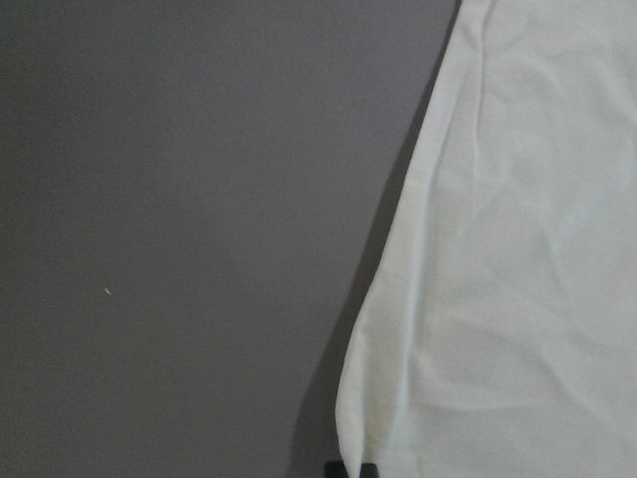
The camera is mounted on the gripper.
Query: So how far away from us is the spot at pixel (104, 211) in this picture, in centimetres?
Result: 15.2
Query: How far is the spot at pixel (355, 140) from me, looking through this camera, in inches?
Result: 6.4
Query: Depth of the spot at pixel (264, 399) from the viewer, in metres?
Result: 0.157
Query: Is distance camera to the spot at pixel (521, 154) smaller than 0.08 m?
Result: no
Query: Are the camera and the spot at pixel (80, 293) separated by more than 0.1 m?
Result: yes
